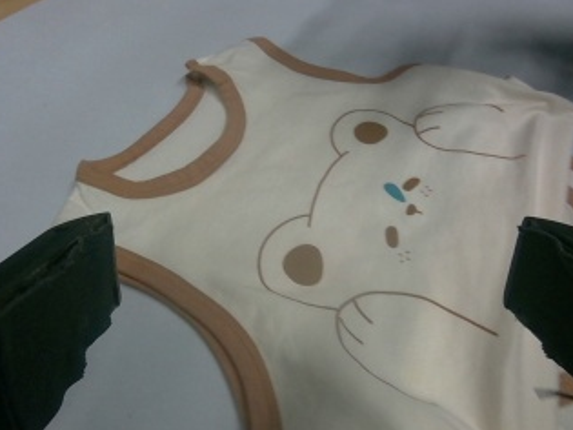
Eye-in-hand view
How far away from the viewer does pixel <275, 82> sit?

about 11.3 inches

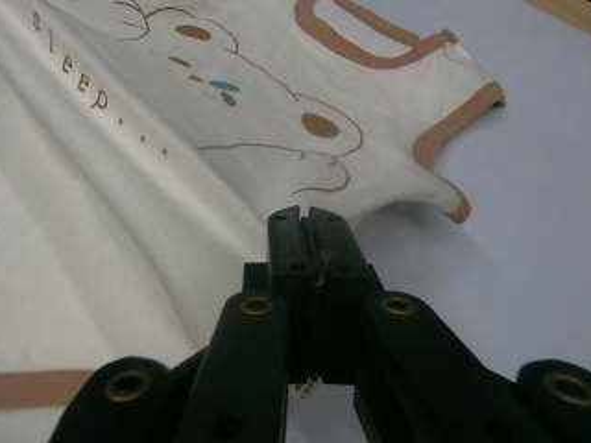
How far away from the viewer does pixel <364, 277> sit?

about 3.0 inches

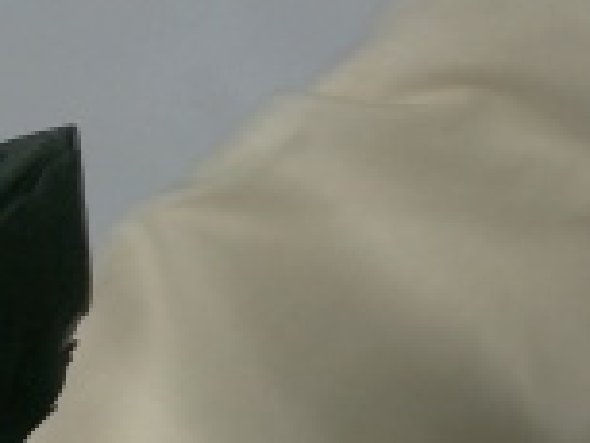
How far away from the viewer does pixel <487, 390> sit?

about 6.0 inches

